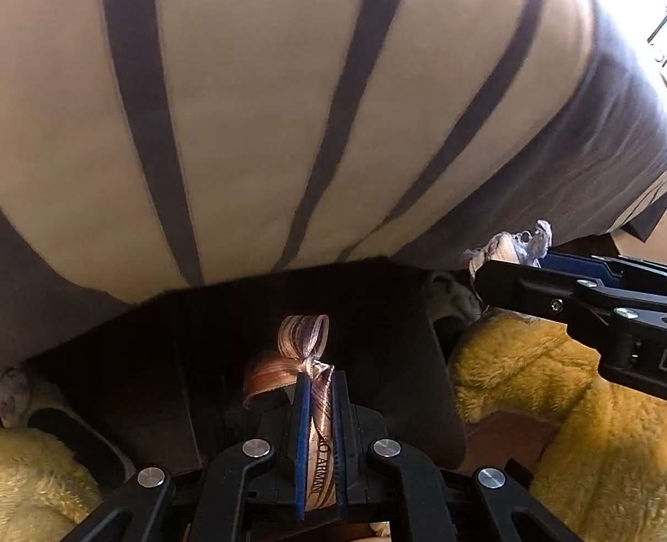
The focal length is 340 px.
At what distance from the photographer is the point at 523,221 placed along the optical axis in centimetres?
22.4

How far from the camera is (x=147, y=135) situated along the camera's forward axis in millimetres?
67

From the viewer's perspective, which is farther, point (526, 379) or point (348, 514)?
point (526, 379)

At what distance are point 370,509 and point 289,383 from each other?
0.222 feet

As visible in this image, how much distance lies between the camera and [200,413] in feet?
0.605

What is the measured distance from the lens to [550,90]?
97 mm

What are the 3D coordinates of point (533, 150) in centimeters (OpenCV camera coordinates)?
(9.7, -6.0, 13.6)

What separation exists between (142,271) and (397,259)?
0.663 ft

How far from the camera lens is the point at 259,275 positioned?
8.90 inches

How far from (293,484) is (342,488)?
0.038ft

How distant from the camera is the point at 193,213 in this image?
4.07 inches

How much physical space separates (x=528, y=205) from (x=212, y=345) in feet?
0.756

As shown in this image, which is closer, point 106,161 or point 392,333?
point 106,161

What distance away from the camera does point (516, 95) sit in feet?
0.322

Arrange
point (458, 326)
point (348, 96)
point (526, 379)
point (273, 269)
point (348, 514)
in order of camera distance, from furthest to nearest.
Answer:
point (458, 326) → point (526, 379) → point (273, 269) → point (348, 96) → point (348, 514)

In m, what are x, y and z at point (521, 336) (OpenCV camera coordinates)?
(0.200, 0.066, 0.316)

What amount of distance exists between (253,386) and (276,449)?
49 mm

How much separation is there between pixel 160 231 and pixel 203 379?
124 mm

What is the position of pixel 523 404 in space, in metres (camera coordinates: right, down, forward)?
(0.212, 0.143, 0.311)

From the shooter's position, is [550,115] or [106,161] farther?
[550,115]

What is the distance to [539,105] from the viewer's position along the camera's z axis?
0.105m

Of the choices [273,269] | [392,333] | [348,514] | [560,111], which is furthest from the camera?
[392,333]

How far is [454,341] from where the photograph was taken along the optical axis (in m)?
0.430
